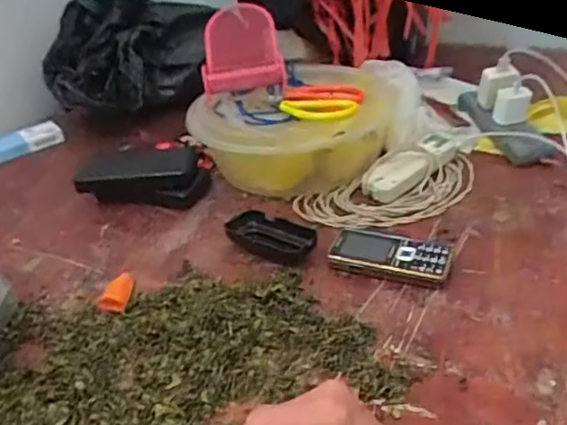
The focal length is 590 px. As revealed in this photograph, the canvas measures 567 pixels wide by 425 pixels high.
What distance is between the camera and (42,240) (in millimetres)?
746

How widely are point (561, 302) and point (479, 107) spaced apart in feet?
1.036

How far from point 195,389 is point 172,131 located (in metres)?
0.540

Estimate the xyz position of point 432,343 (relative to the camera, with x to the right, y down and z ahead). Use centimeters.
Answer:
(13.2, 11.6, 52.0)

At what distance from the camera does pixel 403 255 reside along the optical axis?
595 mm

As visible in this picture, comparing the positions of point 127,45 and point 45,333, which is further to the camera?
point 127,45

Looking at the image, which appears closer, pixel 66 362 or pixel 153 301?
pixel 66 362

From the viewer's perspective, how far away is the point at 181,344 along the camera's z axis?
532 millimetres

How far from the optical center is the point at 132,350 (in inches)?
21.66

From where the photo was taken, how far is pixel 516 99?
73.2cm

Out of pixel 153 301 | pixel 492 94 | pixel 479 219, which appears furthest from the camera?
pixel 492 94

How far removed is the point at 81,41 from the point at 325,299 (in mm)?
695

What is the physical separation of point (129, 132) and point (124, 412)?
23.34 inches

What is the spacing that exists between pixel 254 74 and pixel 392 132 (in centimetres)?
19.1

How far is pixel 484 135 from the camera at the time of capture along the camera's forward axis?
758 mm

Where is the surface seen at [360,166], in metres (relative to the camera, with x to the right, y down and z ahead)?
(0.098, -0.059, 0.752)

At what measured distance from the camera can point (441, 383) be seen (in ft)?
1.606

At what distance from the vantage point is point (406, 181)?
695 millimetres

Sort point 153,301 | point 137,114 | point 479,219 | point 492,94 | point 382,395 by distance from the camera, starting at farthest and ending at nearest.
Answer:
point 137,114 → point 492,94 → point 479,219 → point 153,301 → point 382,395

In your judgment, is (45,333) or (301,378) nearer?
(301,378)

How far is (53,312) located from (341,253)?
12.00 inches

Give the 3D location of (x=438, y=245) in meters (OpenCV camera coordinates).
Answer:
(0.159, 0.034, 0.603)

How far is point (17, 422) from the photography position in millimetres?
462
